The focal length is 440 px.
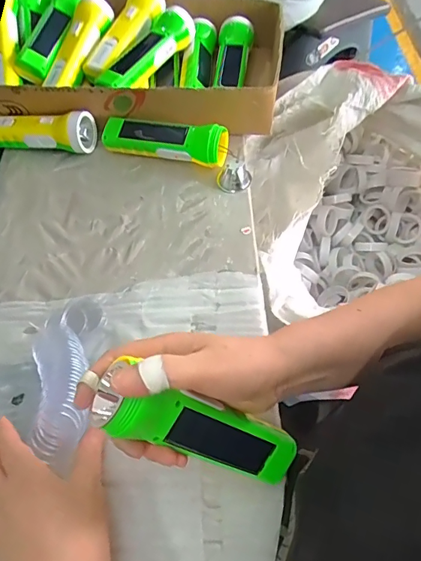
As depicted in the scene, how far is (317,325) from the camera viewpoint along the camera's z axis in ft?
1.108

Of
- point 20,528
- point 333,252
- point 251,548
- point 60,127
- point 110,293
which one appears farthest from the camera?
point 333,252

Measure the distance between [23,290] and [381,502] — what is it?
1.245ft

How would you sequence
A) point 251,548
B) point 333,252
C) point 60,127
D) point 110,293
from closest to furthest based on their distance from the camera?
point 251,548
point 110,293
point 60,127
point 333,252

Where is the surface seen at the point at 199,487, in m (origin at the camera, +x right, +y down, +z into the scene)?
(-0.009, 0.171, 0.360)

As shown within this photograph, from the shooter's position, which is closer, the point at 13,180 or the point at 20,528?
the point at 20,528

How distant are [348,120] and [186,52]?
0.238 m

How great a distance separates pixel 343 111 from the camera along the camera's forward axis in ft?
1.950

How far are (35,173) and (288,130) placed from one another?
34.6cm

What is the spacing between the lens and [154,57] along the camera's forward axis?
1.654ft

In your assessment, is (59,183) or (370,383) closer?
(370,383)

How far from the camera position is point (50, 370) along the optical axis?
0.405 metres

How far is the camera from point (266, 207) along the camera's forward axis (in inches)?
23.73

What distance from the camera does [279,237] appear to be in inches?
22.02

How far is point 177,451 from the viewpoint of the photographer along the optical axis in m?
0.299

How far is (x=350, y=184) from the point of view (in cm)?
78.1

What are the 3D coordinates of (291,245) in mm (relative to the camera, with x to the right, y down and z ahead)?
(107, -46, 579)

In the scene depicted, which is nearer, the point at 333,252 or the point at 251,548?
the point at 251,548

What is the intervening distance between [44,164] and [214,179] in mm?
210

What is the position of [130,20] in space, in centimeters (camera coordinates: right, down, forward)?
(-9.3, -30.4, 50.6)

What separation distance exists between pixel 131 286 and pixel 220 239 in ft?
0.369

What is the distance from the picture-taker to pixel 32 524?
0.286 metres
